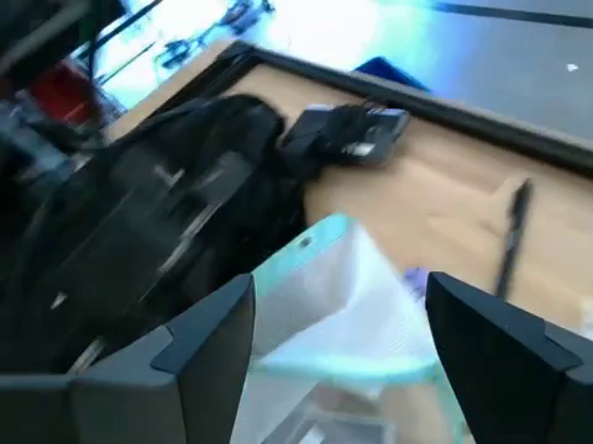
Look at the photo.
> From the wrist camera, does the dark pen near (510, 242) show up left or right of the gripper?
right
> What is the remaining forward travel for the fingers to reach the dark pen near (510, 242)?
~8.9 inches
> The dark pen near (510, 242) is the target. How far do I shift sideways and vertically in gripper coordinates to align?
right: 6.6 inches and down: 3.3 inches
